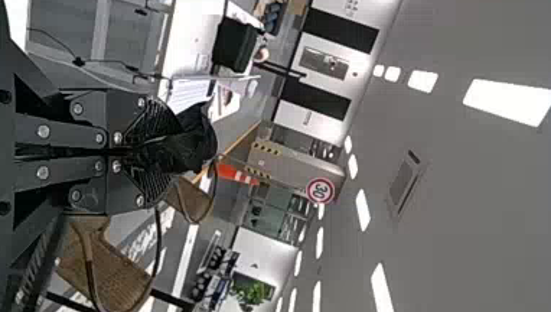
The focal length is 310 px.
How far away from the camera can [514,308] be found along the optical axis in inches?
72.79

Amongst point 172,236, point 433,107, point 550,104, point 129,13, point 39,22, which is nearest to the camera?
point 39,22

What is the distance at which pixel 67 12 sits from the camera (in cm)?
142.3

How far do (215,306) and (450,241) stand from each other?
6.50 meters

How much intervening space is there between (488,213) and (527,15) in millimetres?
1811

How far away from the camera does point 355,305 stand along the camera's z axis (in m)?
4.25

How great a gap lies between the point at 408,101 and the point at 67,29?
4.69m

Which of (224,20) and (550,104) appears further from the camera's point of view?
(550,104)

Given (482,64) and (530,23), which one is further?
(482,64)

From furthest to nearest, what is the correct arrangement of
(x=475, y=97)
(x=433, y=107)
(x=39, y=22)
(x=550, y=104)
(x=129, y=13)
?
(x=433, y=107), (x=475, y=97), (x=550, y=104), (x=129, y=13), (x=39, y=22)

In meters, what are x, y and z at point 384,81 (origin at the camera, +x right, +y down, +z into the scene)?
(2.452, -1.677, 6.976)

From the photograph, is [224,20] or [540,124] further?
[540,124]

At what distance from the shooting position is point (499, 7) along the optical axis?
3.17 meters

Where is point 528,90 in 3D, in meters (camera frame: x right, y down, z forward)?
(1.926, -0.501, 2.333)

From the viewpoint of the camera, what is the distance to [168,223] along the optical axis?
12.946ft

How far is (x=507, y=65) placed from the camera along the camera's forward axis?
2.71 metres

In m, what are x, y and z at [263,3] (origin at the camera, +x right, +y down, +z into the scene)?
(-0.172, -2.147, 4.352)

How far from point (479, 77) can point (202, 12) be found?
3.05 m

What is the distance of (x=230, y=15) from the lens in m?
1.39

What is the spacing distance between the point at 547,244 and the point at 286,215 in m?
8.23

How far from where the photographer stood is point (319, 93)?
28.472 feet

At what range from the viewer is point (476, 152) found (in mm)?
2733

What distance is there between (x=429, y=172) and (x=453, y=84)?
3.627ft
